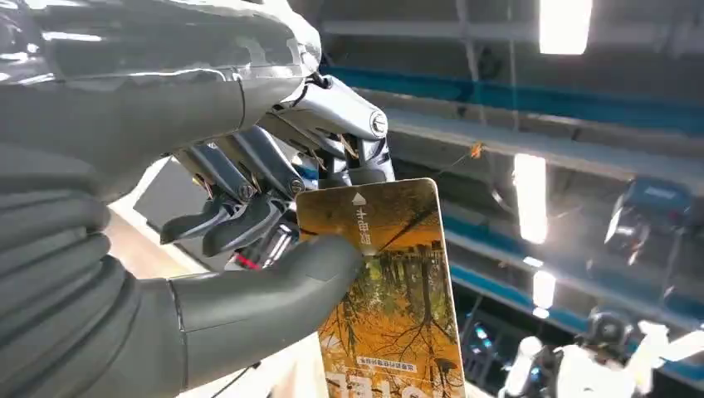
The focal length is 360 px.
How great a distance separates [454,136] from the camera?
2.53 m

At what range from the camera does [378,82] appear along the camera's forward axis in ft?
9.17

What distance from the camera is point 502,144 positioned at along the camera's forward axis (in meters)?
2.34

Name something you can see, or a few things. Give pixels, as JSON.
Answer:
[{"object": "yellow-orange card", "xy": [394, 290]}]

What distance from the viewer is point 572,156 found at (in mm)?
2131

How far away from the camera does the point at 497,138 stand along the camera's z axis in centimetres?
237.2

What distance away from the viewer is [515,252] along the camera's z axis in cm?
354.3

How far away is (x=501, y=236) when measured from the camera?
144.89 inches
